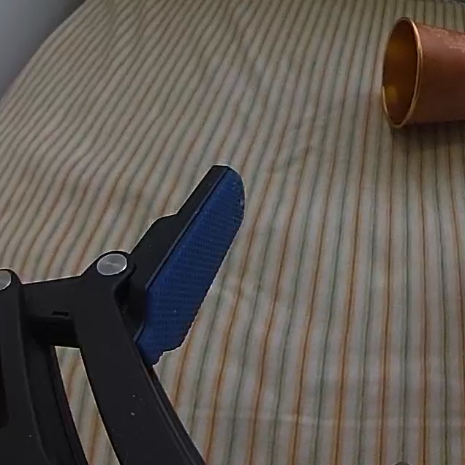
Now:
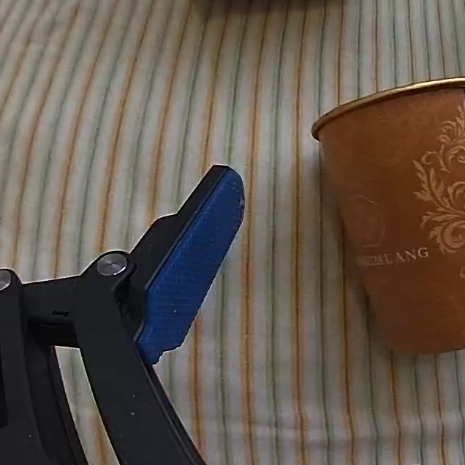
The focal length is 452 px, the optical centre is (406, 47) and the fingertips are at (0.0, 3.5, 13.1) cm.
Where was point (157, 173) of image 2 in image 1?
[390, 251]
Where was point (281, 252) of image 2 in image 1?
out of view
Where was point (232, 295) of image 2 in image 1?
[452, 326]
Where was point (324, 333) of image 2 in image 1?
out of view
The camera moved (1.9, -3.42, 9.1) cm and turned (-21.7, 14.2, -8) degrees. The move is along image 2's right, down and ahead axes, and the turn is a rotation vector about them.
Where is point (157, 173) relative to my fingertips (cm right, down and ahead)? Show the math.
Match in image 1: (390, 251)
Lens distortion: large, but it mostly cancels out here
Without the rotation = (390, 251) rotated by (21.7, -14.2, 8) degrees = (264, 60)
Shift in y = 60 - 173 = -113 px
Pixels from centre = 60 - 47 = 13 px
Depth = (focal length * move down - pixels from centre * move ahead) / shift = (452 * (-3.42) - 13 * 9.1) / (-113) = (-1545.84 - 118.3) / (-113) = -1664.14 / (-113) = 14.7 cm
Right of the camera ≈ -9.4 cm
Down from the camera ≈ 4.8 cm
From the fingertips = (right, down, depth) - fingertips = (-9.4, 4.8, 14.7) - (0.0, 3.5, 13.1) = (-9.4, 1.3, 1.6) cm
Between the fingers? no
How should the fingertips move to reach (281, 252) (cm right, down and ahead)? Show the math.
Match in image 1: out of view, so can't triangulate
Depth by eye ≈ 15.5 cm
Right of the camera ≈ -4.8 cm
Down from the camera ≈ 7.9 cm
From the fingertips = (right, down, depth) - fingertips = (-4.8, 7.9, 15.5) - (0.0, 3.5, 13.1) = (-4.8, 4.4, 2.4) cm
Between the fingers? no
